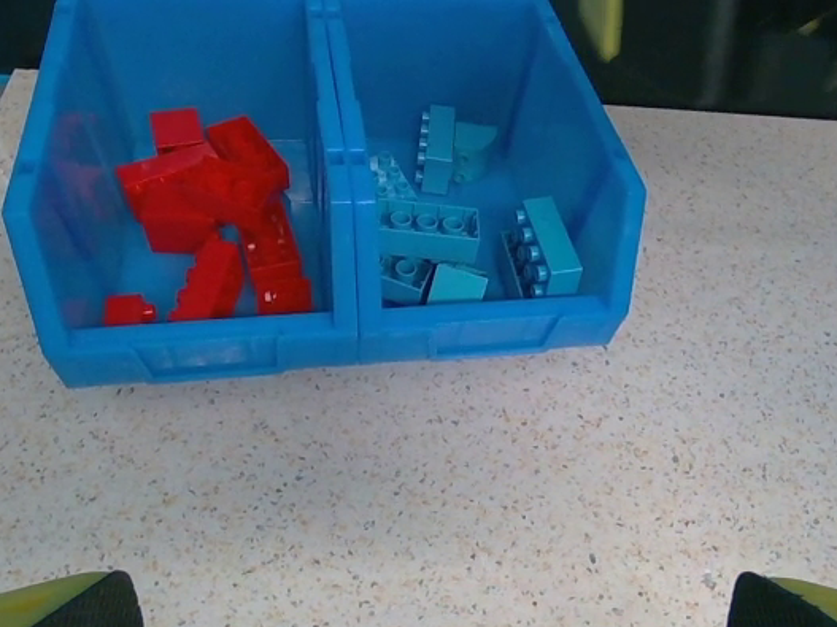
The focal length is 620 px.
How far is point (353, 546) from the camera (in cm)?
31.7
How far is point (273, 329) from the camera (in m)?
0.317
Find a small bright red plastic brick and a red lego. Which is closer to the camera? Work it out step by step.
Small bright red plastic brick: at (177, 127), depth: about 42.0 cm
Red lego: at (212, 292), depth: about 34.9 cm
Depths: 34.9 < 42.0
Closer to the camera: red lego
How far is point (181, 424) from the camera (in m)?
0.342
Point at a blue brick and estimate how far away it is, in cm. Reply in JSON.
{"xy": [416, 229], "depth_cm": 37.5}
